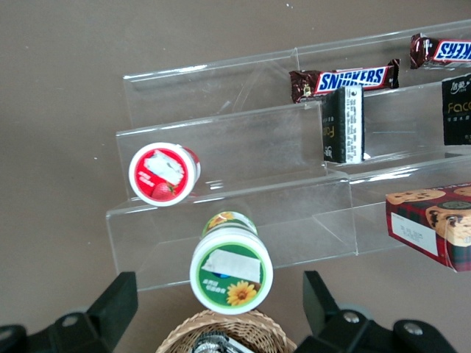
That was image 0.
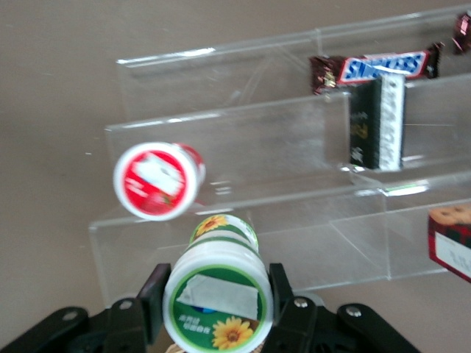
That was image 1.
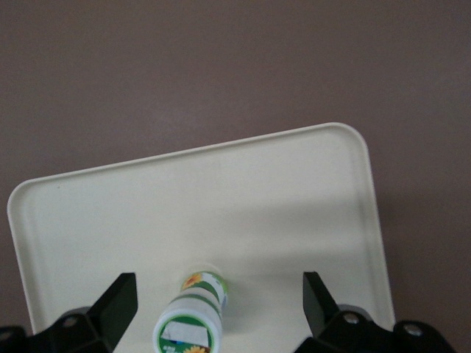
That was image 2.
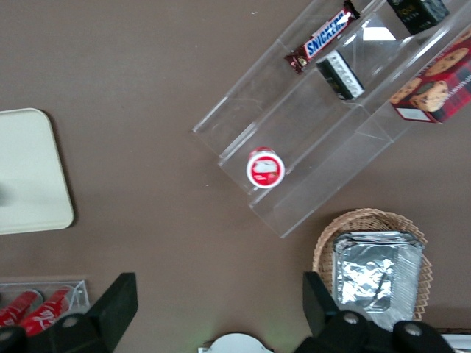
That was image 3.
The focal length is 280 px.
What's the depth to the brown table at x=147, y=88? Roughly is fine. 565 millimetres
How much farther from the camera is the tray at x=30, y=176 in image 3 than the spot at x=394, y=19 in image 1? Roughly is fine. 268 millimetres
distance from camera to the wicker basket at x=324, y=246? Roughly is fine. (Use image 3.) 582 millimetres
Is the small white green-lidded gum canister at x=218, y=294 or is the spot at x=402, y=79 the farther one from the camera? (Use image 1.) the spot at x=402, y=79
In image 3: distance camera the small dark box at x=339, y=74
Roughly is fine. 414 millimetres
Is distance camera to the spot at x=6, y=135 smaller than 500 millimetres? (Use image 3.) no
